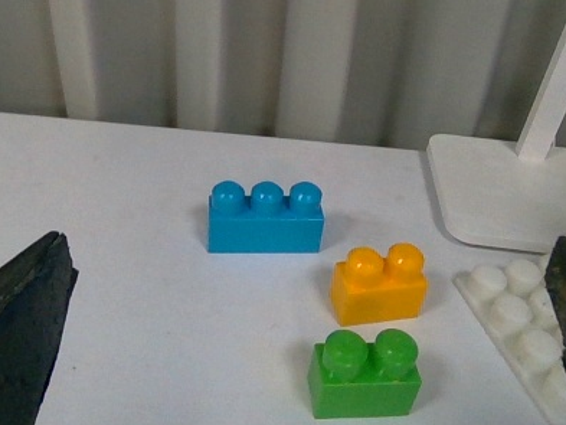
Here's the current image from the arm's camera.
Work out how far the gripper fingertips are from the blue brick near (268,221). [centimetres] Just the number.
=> 38.1
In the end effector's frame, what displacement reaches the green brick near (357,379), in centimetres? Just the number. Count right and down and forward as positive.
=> (5.7, 23.8, 15.8)
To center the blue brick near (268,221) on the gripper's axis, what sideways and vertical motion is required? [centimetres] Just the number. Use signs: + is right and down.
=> (0.6, 22.7)
